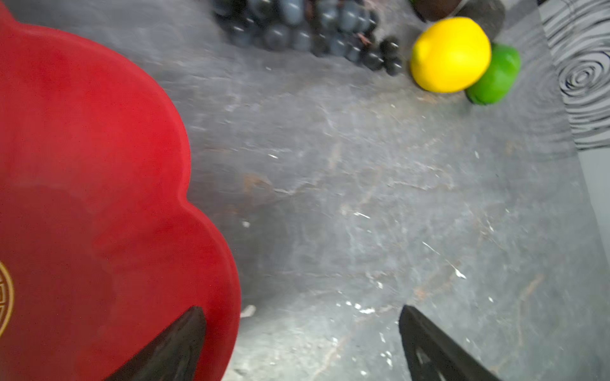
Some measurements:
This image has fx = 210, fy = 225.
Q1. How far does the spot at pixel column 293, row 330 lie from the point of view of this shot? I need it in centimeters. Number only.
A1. 15.1

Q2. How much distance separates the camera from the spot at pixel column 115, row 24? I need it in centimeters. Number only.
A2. 14.1

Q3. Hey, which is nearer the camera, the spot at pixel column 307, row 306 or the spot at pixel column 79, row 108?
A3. spot at pixel column 79, row 108

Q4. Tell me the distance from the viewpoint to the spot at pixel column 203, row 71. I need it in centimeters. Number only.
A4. 15.8

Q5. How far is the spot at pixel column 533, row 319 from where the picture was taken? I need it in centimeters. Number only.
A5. 26.5

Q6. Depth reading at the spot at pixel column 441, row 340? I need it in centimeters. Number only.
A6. 7.1

